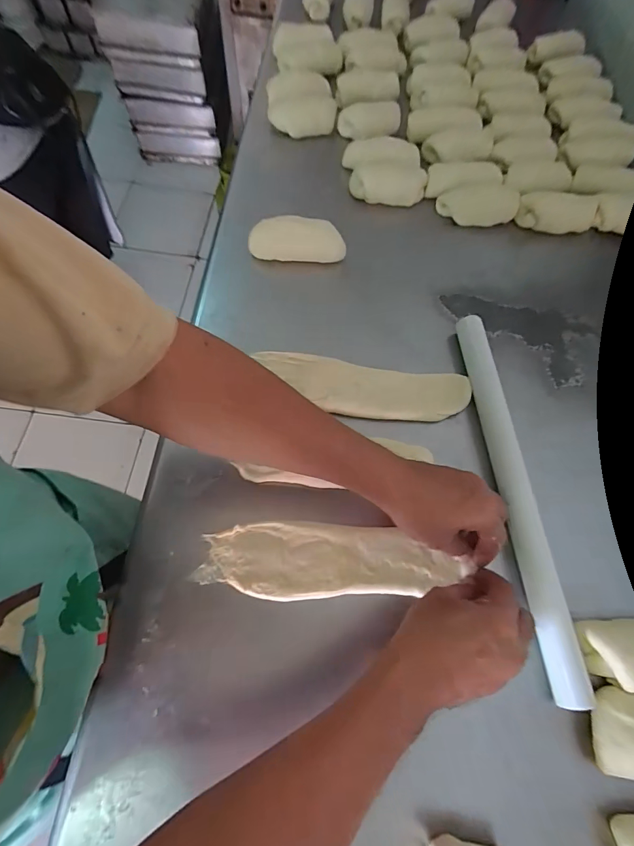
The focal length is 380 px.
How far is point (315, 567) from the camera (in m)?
0.37
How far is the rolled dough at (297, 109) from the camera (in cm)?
64.3
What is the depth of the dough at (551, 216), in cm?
58.4
